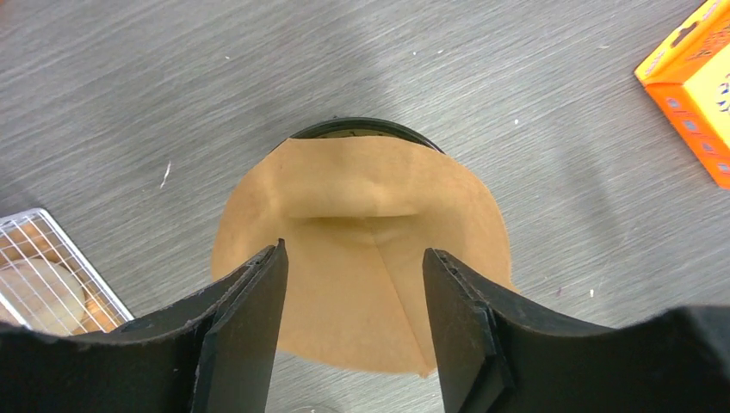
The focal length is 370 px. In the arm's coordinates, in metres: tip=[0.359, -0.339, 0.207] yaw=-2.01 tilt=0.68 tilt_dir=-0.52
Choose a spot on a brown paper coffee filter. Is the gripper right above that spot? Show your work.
Brown paper coffee filter: at (366, 200)
Spot straight below the gripper: (352, 229)
Offset right in the image ≈ 0.005 m
Offset up in the image ≈ 0.018 m
Image right, in the arm's axes = (cos(yaw), sin(yaw)) = (cos(-2.01), sin(-2.01)) = (-0.425, -0.905)
Image up, in the arm's axes = (-sin(yaw), cos(yaw)) = (0.905, -0.425)
Move = offset right × image right + offset up × image up = 0.005 × (-0.425, -0.905) + 0.018 × (0.905, -0.425) = (0.014, -0.012) m
New position = tip + move = (0.359, -0.339) + (0.014, -0.012) = (0.373, -0.351) m
Distance to move = √(0.014² + (-0.012)²) = 0.018 m
Lined up (within 0.02 m)? 0.018 < 0.02, so yes
